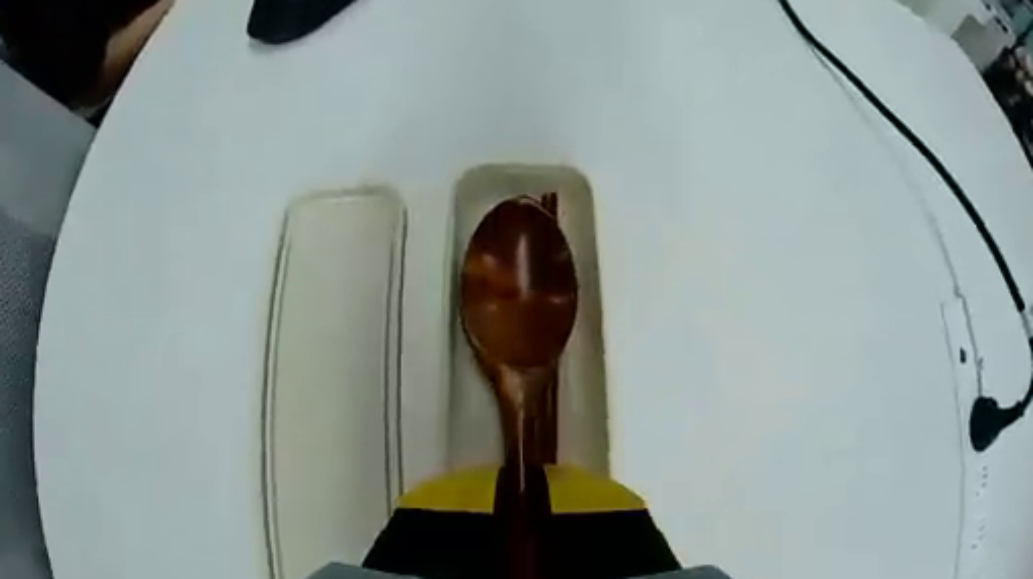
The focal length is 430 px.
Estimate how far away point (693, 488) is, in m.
0.136
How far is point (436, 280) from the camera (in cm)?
16.1
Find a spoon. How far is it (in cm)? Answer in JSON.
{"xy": [519, 294], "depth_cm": 13.1}
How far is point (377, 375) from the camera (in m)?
0.146
